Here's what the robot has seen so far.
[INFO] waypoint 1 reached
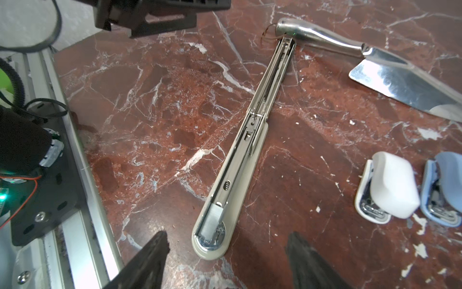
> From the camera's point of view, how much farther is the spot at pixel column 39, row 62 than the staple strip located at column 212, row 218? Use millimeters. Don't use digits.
one hundred ninety-six millimetres
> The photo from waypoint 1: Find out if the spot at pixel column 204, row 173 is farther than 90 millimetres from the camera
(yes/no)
yes
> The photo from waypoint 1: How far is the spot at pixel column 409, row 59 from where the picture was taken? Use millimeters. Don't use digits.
two hundred thirty-seven millimetres
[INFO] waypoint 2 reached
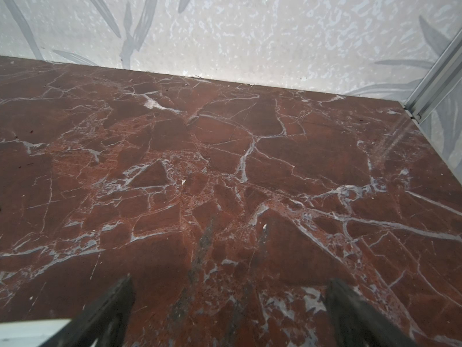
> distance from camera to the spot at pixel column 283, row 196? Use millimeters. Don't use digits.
two hundred twenty-three millimetres
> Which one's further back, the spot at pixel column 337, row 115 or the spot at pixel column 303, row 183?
the spot at pixel column 337, row 115
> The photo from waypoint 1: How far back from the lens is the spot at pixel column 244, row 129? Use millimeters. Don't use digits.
one hundred eighty-one millimetres
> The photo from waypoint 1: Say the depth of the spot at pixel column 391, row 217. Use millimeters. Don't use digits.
one hundred fifty-three millimetres
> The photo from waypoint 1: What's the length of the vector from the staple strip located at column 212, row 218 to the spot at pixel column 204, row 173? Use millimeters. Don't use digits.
sixty millimetres
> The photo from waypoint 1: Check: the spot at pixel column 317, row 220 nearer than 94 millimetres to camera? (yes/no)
no
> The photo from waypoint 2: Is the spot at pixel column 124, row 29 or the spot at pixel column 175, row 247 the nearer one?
the spot at pixel column 175, row 247
